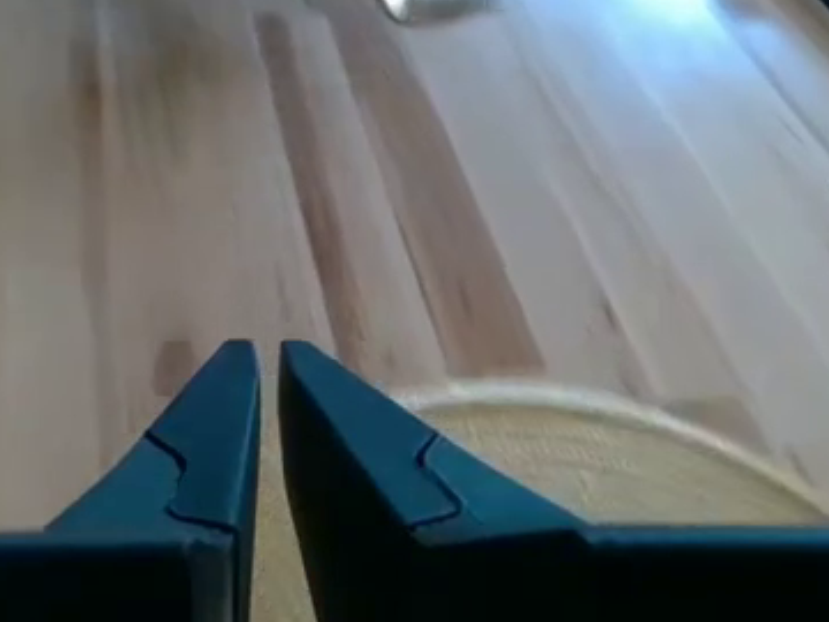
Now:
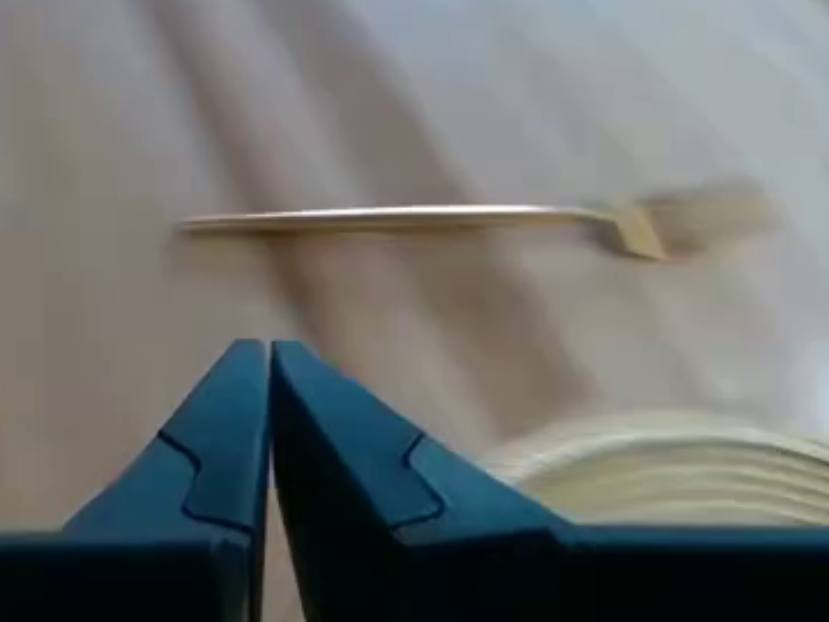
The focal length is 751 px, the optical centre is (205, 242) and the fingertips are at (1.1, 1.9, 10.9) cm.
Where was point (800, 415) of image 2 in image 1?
[720, 421]
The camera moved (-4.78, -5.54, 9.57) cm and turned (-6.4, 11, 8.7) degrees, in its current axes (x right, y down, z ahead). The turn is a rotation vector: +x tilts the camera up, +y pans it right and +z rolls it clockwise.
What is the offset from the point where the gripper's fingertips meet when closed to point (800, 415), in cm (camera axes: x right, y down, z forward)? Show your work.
Match in image 1: (720, 421)
Lens distortion: small
With the camera's turn undone = (720, 421) rotated by (6.4, -11, -8.7) degrees = (538, 261)
Parallax in x = 538 − 800 = -262 px
Pixels from centre = 538 − 205 = 333 px
Depth = (focal length × move right − pixels from centre × move ahead) ÷ parallax = (751 × (-4.78) − 333 × 9.57) ÷ (-262) = (-3589.78 − 3186.81) ÷ (-262) = -6776.59 ÷ (-262) = 25.9 cm
Right of the camera ≈ 20.8 cm
Down from the camera ≈ 6.1 cm
From the fingertips = (right, down, depth) − fingertips = (20.8, 6.1, 25.9) − (1.1, 1.9, 10.9) = (19.7, 4.2, 15.0) cm
Would closing now pinch that exact spot? no
